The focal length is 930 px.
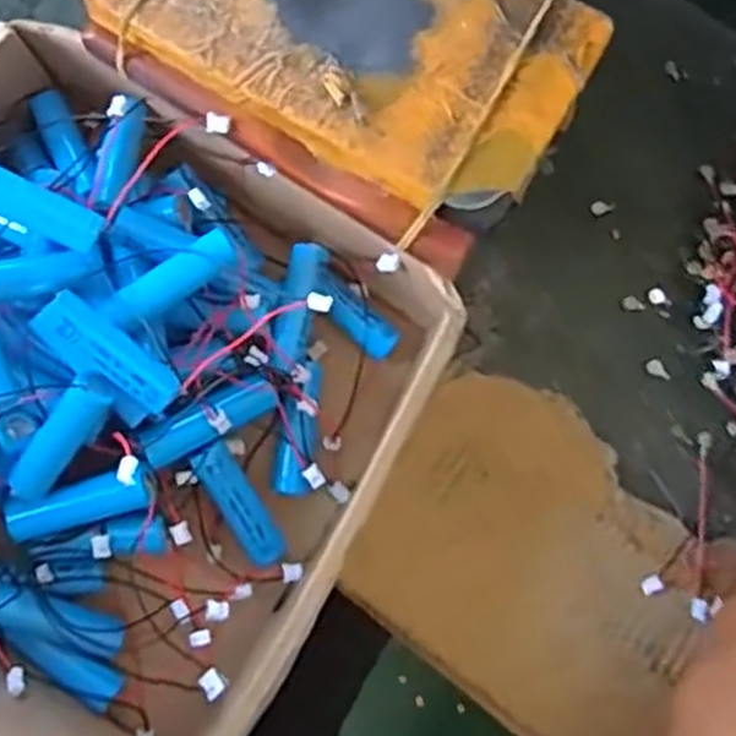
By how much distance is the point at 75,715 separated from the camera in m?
0.327

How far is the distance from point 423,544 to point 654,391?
106 millimetres

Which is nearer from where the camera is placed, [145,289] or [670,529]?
[145,289]

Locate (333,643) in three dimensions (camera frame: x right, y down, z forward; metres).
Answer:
(-0.022, 0.155, 0.562)

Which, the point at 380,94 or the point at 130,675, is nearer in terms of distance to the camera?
the point at 380,94

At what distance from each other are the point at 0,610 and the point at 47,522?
0.043 metres

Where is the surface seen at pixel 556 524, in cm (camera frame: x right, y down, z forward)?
(6.9, 5.6, 36.5)

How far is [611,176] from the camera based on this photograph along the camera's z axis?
38.1 cm

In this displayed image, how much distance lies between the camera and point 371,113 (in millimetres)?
275

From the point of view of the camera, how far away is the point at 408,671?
1.087 meters

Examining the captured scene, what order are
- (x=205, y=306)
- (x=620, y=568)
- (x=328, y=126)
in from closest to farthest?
(x=328, y=126) < (x=205, y=306) < (x=620, y=568)

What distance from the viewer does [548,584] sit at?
36.3cm

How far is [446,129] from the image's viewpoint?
27.8cm

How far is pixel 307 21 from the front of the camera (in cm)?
28.1

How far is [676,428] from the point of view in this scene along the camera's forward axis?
0.369 meters

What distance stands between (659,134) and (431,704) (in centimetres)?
83.7

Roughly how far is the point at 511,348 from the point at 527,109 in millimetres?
115

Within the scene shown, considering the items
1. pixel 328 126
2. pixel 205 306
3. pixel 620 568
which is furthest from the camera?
pixel 620 568

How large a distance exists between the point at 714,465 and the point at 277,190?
0.195 m

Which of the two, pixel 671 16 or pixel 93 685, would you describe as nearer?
pixel 93 685

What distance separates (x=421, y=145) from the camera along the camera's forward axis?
27.7cm

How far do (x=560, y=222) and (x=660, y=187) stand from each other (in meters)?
0.043

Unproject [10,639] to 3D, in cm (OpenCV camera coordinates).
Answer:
(-12.5, 9.4, 33.0)
